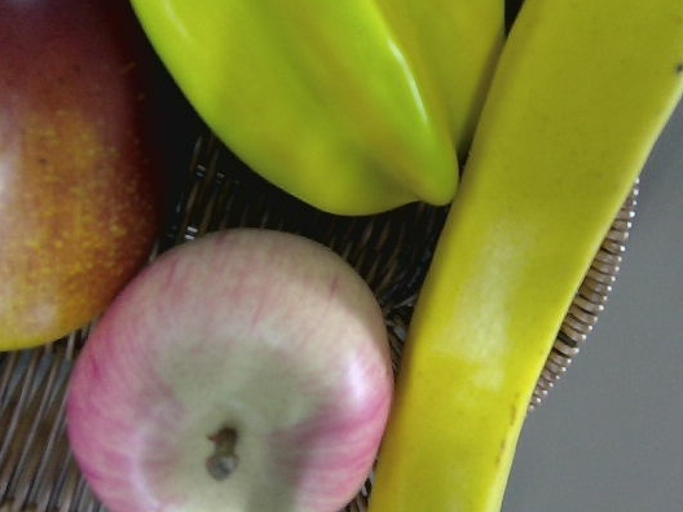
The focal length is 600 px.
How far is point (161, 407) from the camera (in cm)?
12.8
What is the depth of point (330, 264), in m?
0.15
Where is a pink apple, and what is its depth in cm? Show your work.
Pixel: (230, 379)
Edges: (71, 382), (391, 382)
Size in pixels = 391 - 71 = 320 px
Physical size ≈ 7.4 cm
Distance from the camera = focal length * physical size / size in pixels = 600 * 7.4 / 320 = 13.9 cm
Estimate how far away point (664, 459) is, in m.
0.27
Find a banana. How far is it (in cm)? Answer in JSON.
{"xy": [533, 237], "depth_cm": 13.2}
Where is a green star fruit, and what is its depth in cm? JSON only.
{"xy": [329, 42], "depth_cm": 10.5}
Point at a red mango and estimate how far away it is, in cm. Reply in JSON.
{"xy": [42, 131], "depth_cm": 11.6}
